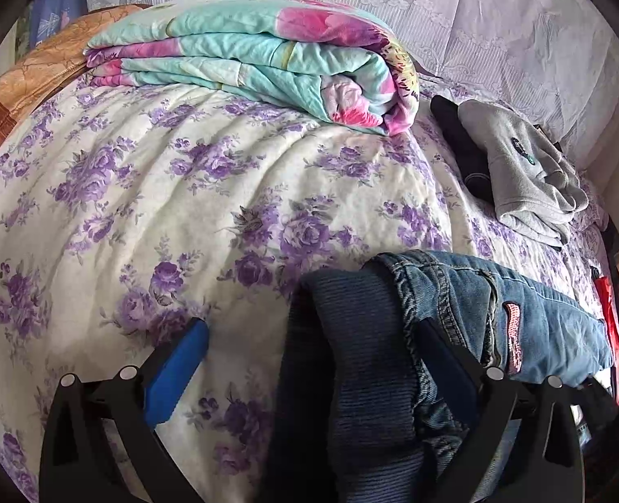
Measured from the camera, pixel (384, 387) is 8.4 cm away.
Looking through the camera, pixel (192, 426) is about 7.4 cm away.
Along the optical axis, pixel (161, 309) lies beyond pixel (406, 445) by 2.5 cm.
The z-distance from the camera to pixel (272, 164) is 16.2 cm.
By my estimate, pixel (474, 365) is 6.5 cm from the camera.
